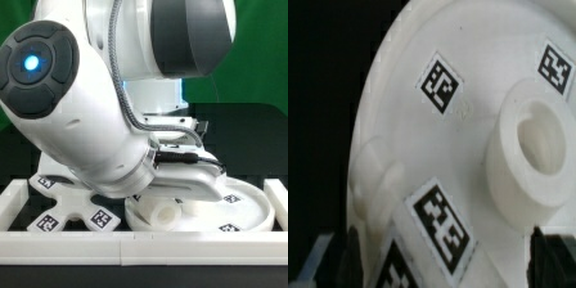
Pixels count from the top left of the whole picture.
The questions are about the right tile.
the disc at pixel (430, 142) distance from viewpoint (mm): 132
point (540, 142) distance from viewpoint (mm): 124
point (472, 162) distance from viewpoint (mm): 129
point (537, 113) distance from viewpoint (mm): 117
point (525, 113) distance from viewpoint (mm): 118
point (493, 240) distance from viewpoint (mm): 116
